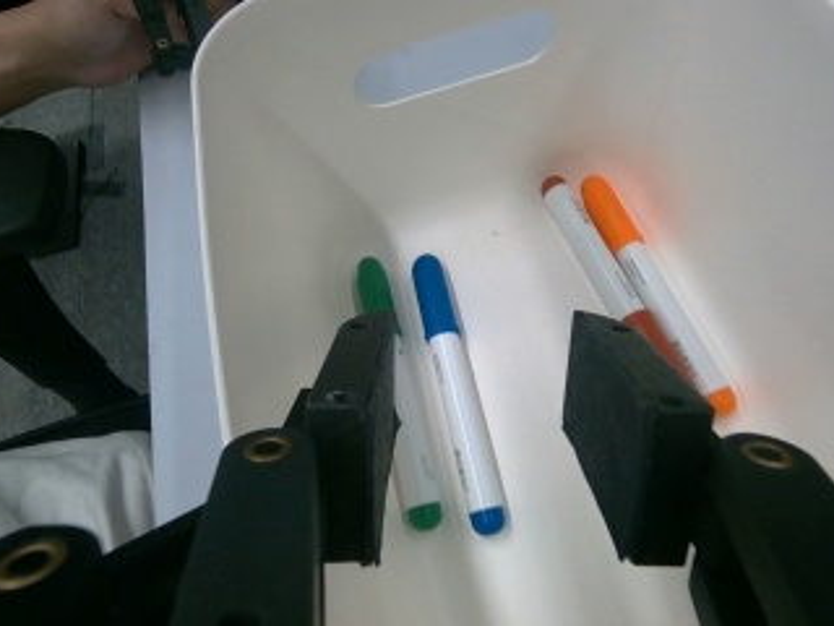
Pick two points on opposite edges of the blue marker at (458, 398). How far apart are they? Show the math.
True size: about 13.4 cm
Edges: (421, 256), (494, 533)
Size in the image = sqrt((494 - 421)^2 + (533 - 256)^2) = 286 px
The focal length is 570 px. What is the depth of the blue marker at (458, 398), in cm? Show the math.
Distance = focal length * true size / size in the image = 570 * 13.4 / 286 = 26.7 cm
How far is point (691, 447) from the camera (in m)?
0.071
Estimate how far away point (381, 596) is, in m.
0.199
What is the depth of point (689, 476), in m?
0.073
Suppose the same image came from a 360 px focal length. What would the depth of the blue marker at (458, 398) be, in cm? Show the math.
Distance = focal length * true size / size in the image = 360 * 13.4 / 286 = 16.9 cm
